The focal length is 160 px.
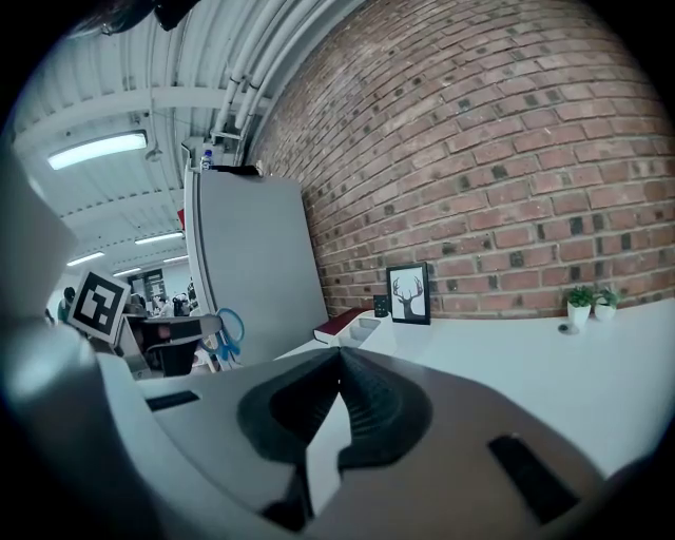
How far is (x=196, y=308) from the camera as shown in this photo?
719 mm

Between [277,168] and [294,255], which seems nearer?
[294,255]

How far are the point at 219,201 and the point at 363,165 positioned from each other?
60.8cm

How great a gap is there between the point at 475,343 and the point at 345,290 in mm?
596

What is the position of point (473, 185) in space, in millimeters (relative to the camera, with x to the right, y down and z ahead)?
(375, -236, 338)

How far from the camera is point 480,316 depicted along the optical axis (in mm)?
383

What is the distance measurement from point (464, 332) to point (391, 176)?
1.816 ft

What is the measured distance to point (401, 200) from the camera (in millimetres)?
509

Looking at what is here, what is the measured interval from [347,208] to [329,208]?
0.408 ft

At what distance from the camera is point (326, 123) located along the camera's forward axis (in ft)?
2.19

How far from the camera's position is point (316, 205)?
846mm

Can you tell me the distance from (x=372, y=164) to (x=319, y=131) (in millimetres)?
458

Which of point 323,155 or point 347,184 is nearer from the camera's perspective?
point 347,184

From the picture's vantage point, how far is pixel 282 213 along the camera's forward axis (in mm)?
732

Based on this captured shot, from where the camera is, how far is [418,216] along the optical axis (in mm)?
479

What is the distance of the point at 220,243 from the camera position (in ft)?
1.75

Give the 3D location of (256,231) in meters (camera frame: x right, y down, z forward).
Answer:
(-0.358, -0.164, 0.640)

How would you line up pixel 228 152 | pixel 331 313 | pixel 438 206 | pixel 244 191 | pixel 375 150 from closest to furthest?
pixel 438 206, pixel 375 150, pixel 244 191, pixel 331 313, pixel 228 152

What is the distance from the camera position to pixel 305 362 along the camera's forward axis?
83 mm

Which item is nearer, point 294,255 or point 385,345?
point 385,345

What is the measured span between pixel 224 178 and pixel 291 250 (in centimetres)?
45.1

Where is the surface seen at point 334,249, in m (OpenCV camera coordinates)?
(-0.022, -0.100, 0.808)

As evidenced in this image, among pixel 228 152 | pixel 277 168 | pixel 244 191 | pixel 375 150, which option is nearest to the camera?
pixel 375 150
